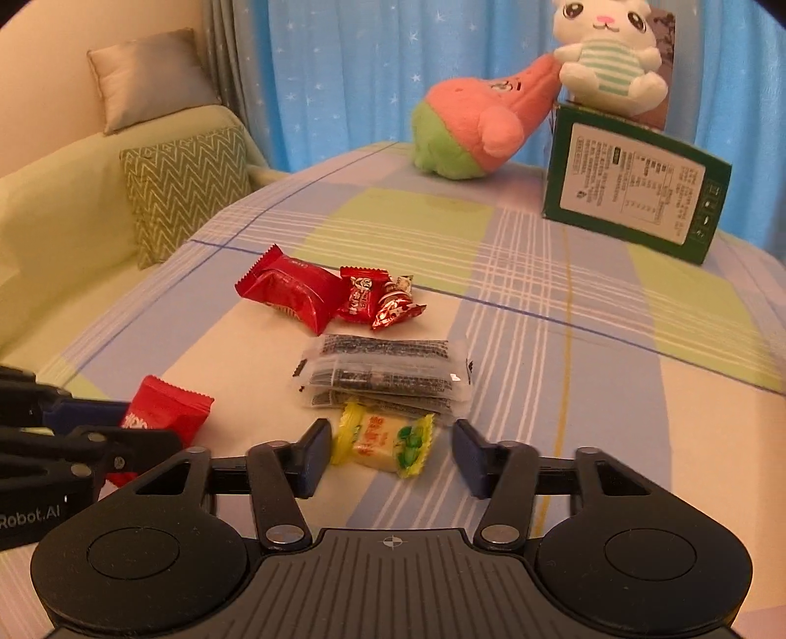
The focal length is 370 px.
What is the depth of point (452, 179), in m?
0.433
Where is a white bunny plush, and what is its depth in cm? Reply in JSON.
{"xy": [604, 67], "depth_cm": 24.7}
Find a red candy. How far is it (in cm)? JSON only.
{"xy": [301, 289], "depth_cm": 21.7}
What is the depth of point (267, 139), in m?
1.130
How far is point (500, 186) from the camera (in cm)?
42.5
